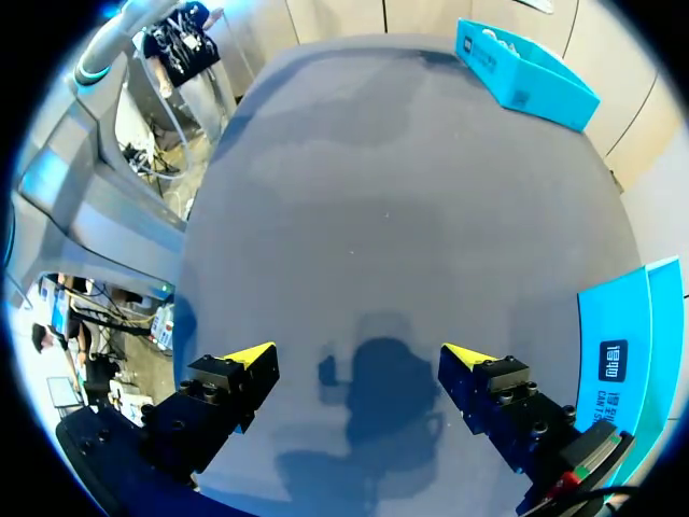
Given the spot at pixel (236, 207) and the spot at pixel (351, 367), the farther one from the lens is the spot at pixel (236, 207).
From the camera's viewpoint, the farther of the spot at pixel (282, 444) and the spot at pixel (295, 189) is the spot at pixel (295, 189).
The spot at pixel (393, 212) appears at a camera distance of 285 millimeters.
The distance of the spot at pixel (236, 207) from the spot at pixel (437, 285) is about 321 millimeters.
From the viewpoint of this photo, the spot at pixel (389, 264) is 266 millimeters away.
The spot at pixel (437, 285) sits 252 millimeters from the camera.
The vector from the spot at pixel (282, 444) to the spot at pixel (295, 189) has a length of 360 millimeters.
